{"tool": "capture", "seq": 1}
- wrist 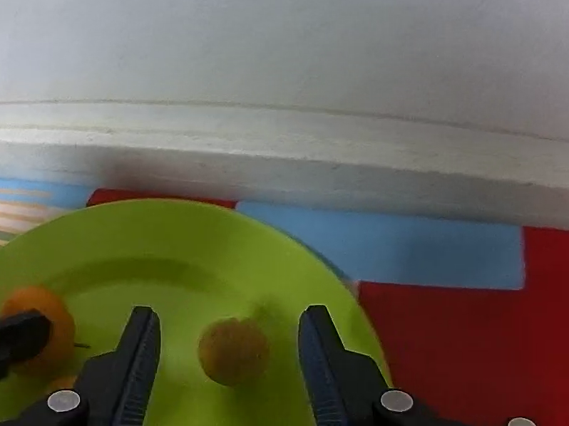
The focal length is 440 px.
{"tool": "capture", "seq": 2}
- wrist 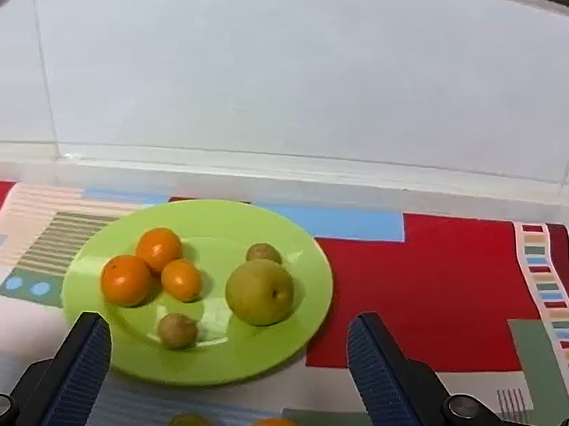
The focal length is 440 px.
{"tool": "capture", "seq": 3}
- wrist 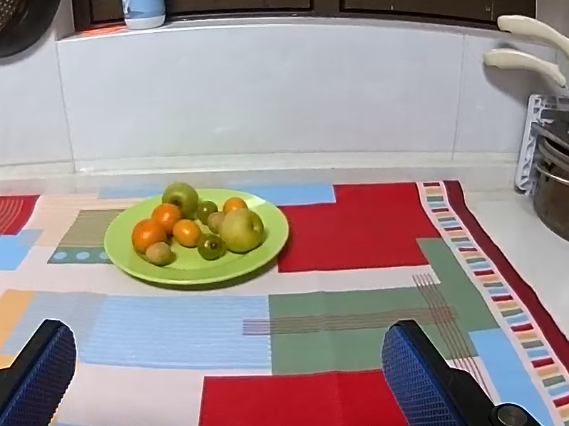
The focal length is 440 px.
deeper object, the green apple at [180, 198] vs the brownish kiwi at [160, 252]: green apple
